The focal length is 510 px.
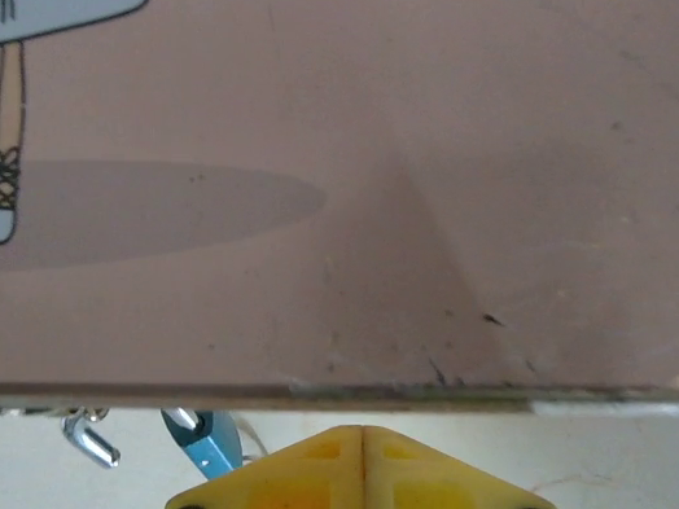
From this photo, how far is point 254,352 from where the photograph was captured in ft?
0.169

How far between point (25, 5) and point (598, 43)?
2.32 inches

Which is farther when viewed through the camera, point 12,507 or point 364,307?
point 12,507

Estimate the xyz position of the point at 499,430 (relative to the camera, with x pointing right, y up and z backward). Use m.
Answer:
(0.042, -0.046, -0.129)

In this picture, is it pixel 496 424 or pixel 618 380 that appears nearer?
pixel 618 380

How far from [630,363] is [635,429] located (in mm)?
98

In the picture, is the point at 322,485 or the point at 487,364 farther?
the point at 322,485

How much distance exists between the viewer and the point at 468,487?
2.55 inches

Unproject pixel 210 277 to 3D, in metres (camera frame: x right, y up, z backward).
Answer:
(-0.013, -0.002, -0.052)

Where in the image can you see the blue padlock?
[209,443]

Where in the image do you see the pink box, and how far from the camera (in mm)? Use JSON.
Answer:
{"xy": [461, 193], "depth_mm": 48}

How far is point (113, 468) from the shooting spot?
150 mm

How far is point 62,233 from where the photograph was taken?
0.182ft

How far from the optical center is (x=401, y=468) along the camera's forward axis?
69mm

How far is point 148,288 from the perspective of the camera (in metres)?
0.053

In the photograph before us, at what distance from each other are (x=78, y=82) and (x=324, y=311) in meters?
0.036

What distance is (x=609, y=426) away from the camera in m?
0.124

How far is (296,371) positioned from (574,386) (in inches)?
1.03

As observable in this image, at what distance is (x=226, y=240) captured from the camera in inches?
2.03
